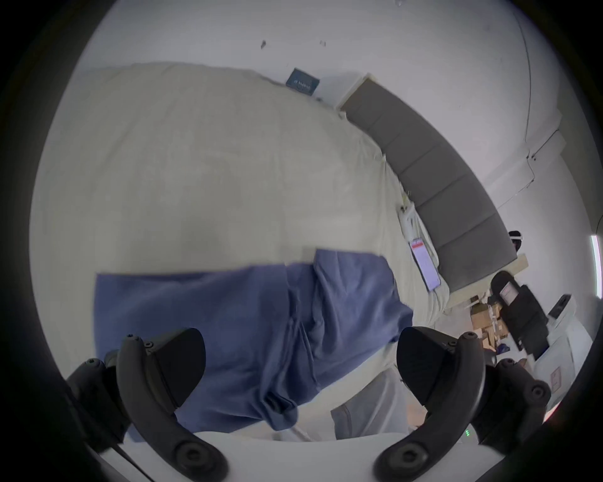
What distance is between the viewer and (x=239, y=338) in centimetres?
15.3

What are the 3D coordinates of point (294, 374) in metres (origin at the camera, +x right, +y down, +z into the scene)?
(-0.008, 0.146, 0.160)

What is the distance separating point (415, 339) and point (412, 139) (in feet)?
2.52

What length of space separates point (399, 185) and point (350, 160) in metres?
0.24

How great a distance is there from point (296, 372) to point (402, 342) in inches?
5.44

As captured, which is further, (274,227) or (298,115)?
(298,115)

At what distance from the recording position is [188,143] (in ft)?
0.73

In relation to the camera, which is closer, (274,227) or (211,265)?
(211,265)

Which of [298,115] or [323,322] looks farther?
[298,115]

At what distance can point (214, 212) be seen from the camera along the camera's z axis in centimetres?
20.9

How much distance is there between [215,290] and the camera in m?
0.17

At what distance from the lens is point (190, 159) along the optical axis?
0.706 feet

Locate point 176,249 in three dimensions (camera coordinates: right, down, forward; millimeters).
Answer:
(-138, 9, 165)

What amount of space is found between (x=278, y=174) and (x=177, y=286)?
24.1 centimetres

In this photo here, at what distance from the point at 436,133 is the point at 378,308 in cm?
68.6

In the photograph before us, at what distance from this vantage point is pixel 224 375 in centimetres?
13.0

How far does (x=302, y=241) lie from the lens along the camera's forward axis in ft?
0.88

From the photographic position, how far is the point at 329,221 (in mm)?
324

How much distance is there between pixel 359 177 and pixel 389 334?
0.40m

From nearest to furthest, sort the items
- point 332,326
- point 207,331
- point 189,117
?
1. point 207,331
2. point 332,326
3. point 189,117

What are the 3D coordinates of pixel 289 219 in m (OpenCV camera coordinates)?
(-0.020, -0.035, 0.273)

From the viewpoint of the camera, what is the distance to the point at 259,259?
0.22m

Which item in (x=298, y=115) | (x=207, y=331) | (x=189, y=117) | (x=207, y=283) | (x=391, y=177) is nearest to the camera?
(x=207, y=331)
